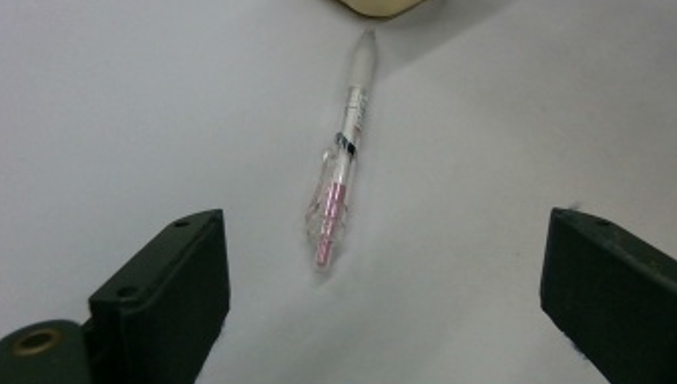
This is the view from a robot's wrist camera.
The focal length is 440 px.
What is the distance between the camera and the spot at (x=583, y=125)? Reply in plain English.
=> From where the picture was taken, the spot at (x=583, y=125) is about 22.5 cm away.
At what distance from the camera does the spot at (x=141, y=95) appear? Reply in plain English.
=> The picture puts the spot at (x=141, y=95) at a depth of 21.7 cm.
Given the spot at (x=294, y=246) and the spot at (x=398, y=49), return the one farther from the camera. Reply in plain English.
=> In this photo, of the spot at (x=294, y=246) and the spot at (x=398, y=49), the more distant one is the spot at (x=398, y=49).
